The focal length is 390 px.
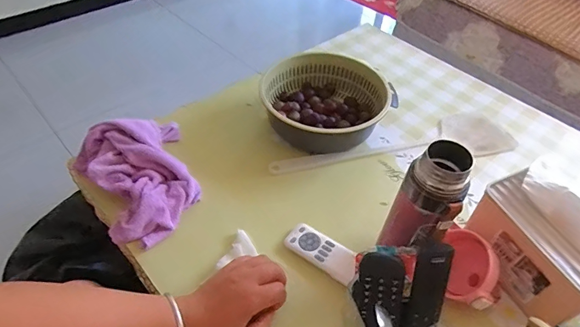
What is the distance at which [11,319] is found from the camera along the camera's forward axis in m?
0.317

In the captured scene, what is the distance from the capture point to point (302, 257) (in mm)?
536

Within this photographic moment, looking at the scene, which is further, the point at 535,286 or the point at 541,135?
the point at 541,135

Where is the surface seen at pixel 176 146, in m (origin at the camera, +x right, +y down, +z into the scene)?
(-0.197, -0.029, 0.682)

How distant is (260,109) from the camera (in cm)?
74.1

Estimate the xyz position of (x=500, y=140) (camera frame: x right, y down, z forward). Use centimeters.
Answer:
(39.2, -4.2, 73.0)

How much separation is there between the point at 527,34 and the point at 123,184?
1.150 m

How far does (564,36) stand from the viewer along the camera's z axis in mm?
1101

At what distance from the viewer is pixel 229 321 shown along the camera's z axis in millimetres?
435

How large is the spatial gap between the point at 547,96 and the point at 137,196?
1144 mm

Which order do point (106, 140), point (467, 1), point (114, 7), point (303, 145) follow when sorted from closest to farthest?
point (106, 140), point (303, 145), point (467, 1), point (114, 7)

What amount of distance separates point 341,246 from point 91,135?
411 mm

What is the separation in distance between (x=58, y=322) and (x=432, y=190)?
0.371 metres

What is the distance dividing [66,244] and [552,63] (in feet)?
4.357

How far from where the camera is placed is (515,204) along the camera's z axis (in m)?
0.494

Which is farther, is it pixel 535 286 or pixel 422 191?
pixel 535 286

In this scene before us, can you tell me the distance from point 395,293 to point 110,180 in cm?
41.9

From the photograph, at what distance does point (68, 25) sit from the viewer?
69.88 inches

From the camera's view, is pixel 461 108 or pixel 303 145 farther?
pixel 461 108

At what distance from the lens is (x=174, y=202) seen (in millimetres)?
576

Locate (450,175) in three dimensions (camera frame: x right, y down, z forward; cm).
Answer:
(15.8, 1.2, 38.7)

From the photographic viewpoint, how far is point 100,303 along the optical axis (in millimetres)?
380

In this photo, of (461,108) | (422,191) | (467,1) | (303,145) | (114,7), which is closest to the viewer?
(422,191)
